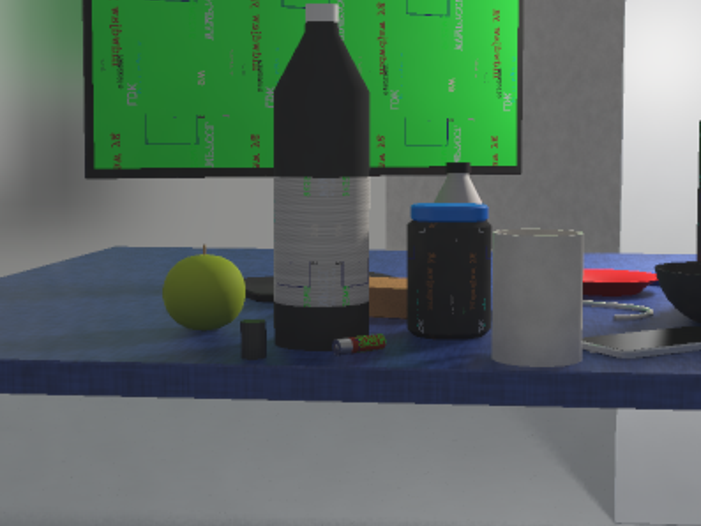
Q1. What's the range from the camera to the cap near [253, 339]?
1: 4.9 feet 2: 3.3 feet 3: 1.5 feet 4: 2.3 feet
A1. 2

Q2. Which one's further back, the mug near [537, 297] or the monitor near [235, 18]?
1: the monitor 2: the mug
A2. 1

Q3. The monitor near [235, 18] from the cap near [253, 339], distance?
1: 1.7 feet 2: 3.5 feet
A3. 1

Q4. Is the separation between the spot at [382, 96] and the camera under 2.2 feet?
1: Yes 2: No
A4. 2

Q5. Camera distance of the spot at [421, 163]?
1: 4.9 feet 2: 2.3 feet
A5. 1

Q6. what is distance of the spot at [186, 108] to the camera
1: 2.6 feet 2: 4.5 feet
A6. 2

